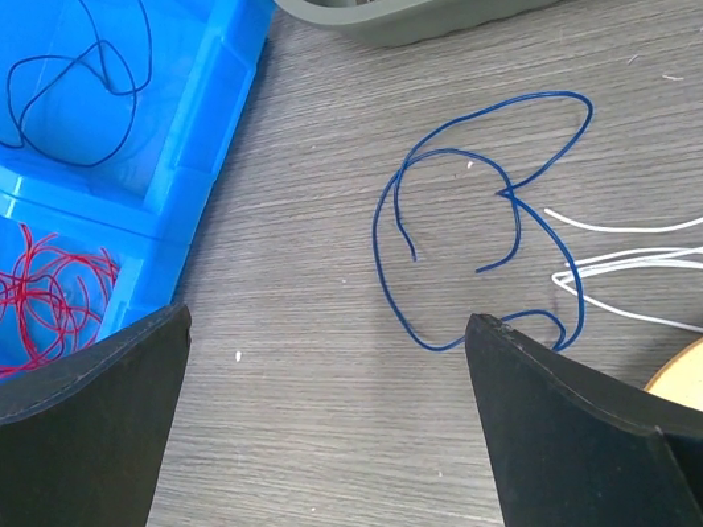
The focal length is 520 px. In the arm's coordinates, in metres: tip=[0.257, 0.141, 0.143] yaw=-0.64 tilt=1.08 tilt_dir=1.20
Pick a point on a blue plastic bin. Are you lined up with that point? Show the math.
Blue plastic bin: at (169, 188)
Spot straight below the gripper: (441, 332)
Offset right in the image ~ -0.128 m
Offset up in the image ~ 0.075 m
Image right, in the arm's axes = (cos(yaw), sin(yaw)) = (cos(-0.64), sin(-0.64)) = (0.802, -0.597)
Image up, in the arm's axes = (-sin(yaw), cos(yaw)) = (0.597, 0.802)
Move = offset right * image right + offset up * image up = -0.128 * (0.802, -0.597) + 0.075 * (0.597, 0.802) = (-0.058, 0.137) m
New position = tip + move = (0.257, 0.141) + (-0.058, 0.137) = (0.199, 0.278) m
Length of the move = sqrt((-0.058)**2 + 0.137**2) = 0.149 m
Lined up (within 0.02 m)? 0.149 >= 0.02, so no
